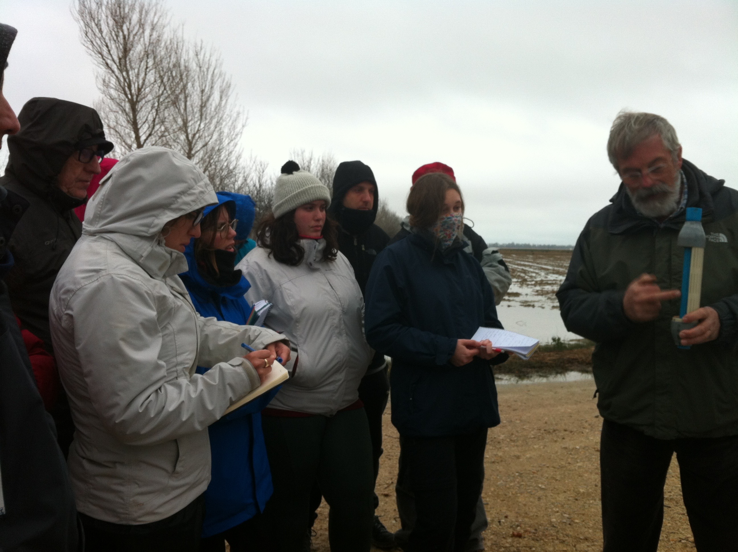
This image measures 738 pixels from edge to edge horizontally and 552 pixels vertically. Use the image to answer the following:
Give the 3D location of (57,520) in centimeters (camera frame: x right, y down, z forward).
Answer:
(-67, 52, 120)

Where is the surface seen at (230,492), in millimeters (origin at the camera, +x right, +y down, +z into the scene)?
(-535, 834, 2168)

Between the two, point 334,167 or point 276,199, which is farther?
point 334,167

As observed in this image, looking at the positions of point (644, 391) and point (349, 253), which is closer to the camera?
point (644, 391)

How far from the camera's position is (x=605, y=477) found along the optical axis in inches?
101

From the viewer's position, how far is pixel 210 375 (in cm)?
182

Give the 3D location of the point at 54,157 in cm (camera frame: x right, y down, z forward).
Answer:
(-133, -50, 237)

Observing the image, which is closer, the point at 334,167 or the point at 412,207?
the point at 412,207

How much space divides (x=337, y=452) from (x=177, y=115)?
13901mm

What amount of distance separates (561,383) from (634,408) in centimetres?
591

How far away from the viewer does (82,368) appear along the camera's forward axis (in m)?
1.64

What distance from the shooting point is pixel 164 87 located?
1396 centimetres

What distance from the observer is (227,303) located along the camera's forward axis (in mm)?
2512

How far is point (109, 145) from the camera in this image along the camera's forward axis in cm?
262

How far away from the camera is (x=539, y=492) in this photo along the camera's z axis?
160 inches

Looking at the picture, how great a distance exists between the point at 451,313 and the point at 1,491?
1955 mm

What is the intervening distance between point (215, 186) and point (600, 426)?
12.8 metres

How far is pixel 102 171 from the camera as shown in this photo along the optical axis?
3172mm

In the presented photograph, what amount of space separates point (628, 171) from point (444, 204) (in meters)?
0.83

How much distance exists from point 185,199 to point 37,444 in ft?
2.93

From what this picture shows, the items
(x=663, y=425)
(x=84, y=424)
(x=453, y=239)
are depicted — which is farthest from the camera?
(x=453, y=239)

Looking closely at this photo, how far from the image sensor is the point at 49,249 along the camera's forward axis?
2254 mm

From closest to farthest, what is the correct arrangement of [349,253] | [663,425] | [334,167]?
[663,425]
[349,253]
[334,167]
